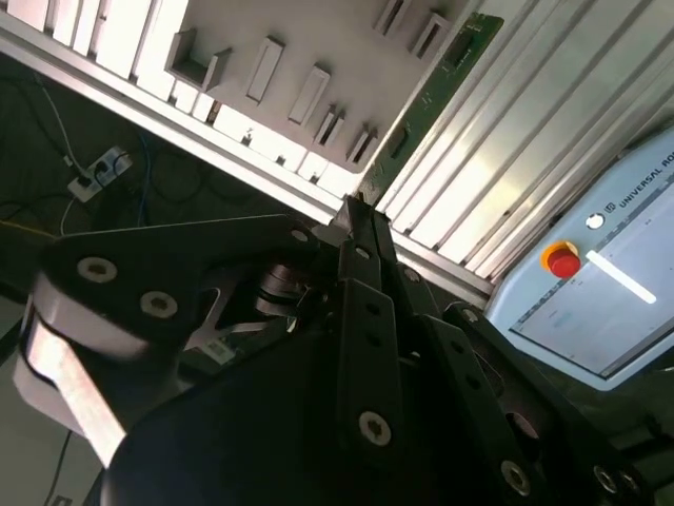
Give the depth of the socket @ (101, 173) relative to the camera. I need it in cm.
About 132.5 cm from the camera.
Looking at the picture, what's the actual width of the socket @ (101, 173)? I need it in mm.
75 mm or so.
